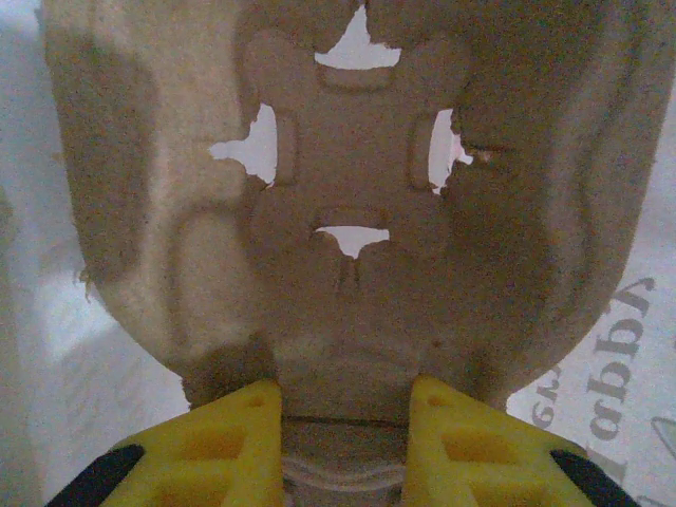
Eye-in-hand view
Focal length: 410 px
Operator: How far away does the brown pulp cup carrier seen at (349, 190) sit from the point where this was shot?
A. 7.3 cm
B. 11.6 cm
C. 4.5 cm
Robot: B.
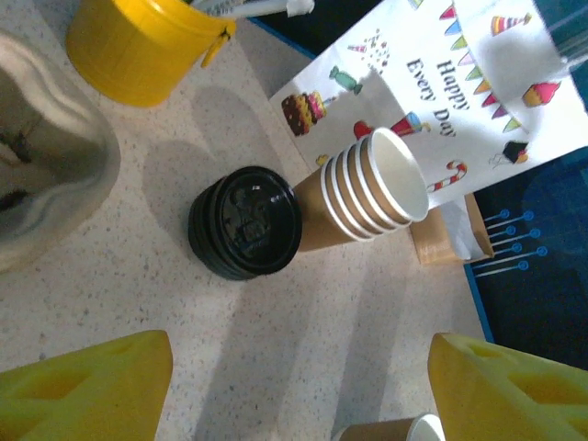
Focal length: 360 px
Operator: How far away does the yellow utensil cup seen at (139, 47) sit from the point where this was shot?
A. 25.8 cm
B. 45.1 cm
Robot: A.
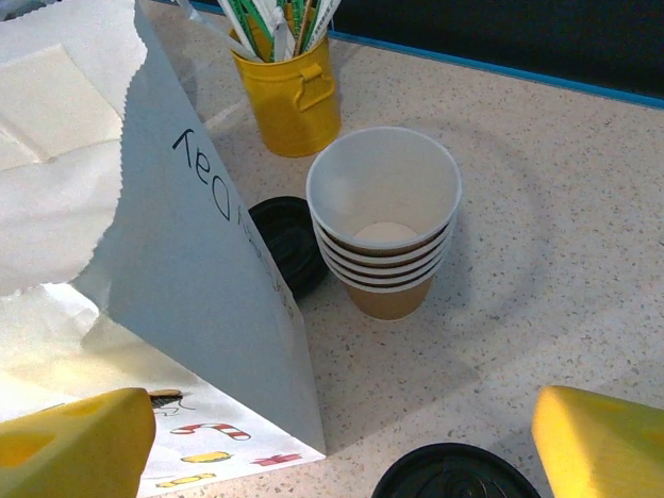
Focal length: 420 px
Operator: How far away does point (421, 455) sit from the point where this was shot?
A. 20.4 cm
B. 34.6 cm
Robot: A.
